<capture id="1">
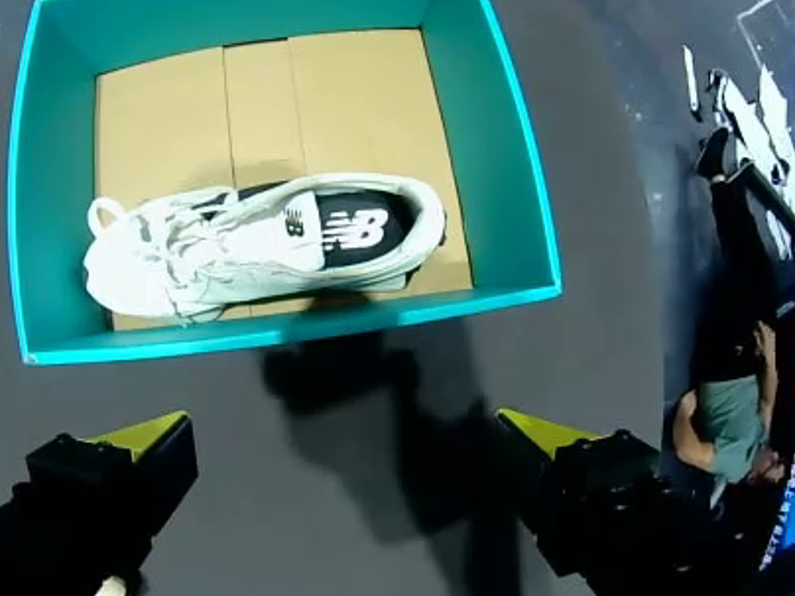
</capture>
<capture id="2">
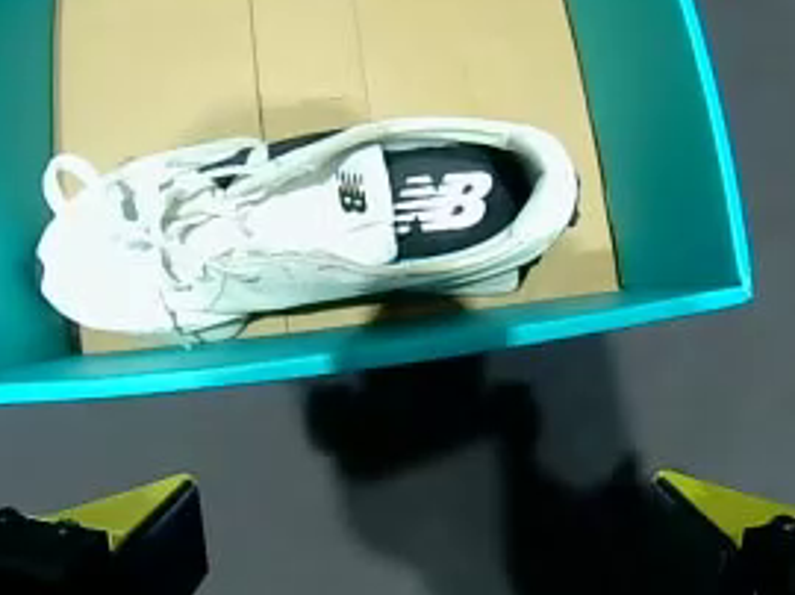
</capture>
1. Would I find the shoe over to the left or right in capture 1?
left
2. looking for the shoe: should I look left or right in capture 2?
left
